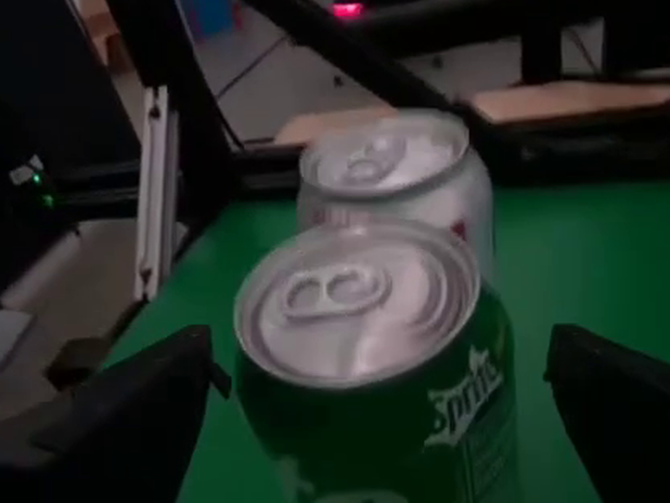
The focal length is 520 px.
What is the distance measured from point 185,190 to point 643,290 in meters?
0.32

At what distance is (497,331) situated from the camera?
0.338 ft

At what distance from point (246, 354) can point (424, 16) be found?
1.904 feet

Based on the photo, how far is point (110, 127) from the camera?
195.1cm

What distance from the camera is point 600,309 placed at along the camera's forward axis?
0.26 metres

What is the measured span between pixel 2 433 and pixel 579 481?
0.650ft

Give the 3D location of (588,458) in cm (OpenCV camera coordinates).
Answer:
(4.5, 3.7, 9.2)

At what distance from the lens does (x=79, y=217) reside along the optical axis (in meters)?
0.49

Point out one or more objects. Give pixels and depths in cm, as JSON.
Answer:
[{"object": "silver can", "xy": [397, 164], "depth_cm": 16.5}, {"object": "green can", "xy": [370, 389], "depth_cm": 9.1}]

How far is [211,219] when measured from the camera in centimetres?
42.5

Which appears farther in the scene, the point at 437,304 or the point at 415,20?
the point at 415,20

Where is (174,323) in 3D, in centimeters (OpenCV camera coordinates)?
(-10.0, 4.5, 32.3)

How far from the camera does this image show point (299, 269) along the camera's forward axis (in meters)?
0.12

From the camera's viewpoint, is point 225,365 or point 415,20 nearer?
point 225,365

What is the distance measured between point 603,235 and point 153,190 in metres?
0.28

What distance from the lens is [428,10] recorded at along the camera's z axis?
59.4 centimetres

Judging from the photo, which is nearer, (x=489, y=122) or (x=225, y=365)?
(x=225, y=365)

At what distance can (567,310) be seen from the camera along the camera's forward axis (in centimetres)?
26.1
